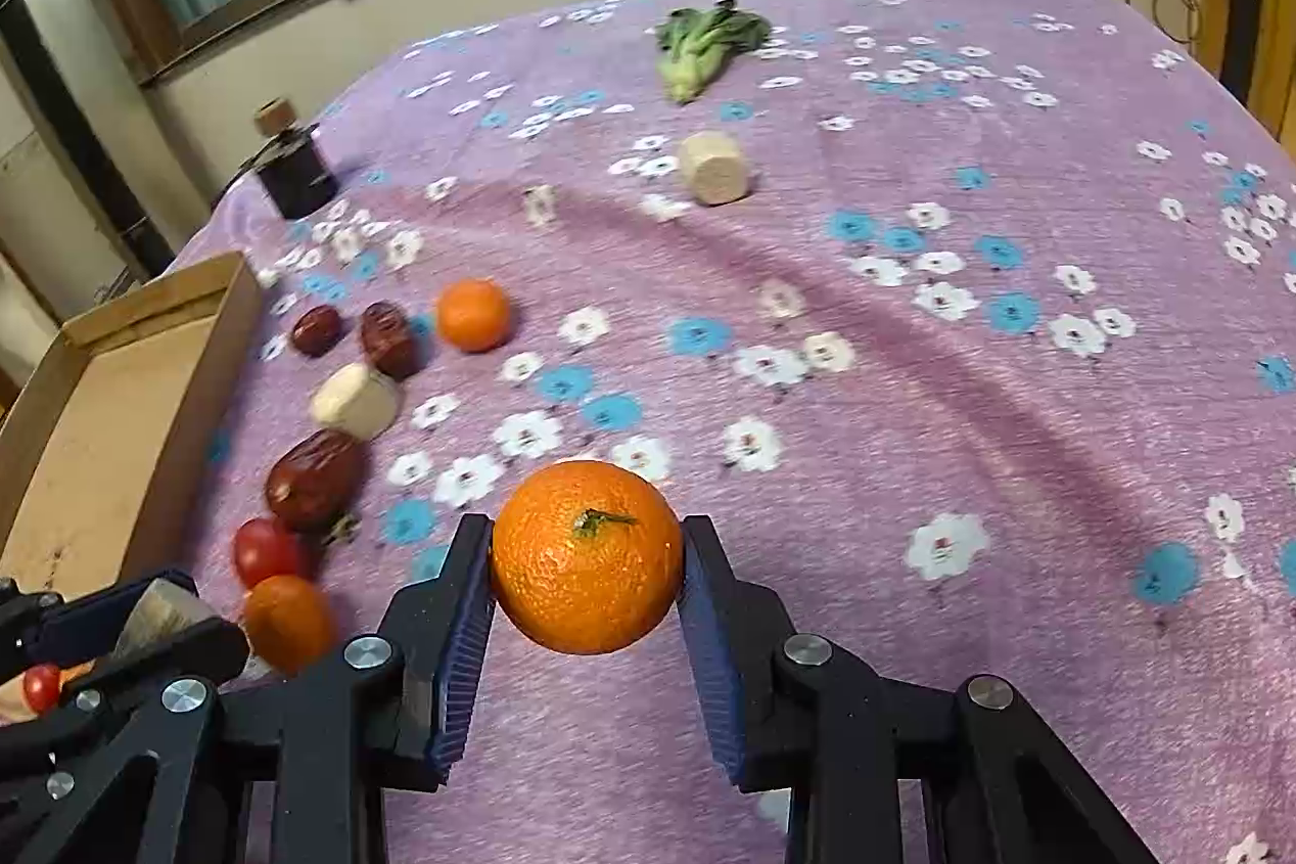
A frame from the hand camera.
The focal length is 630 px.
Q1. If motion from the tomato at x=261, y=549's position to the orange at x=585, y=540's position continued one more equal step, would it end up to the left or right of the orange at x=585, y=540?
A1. right

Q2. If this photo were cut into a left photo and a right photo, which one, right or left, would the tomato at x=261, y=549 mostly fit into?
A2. left

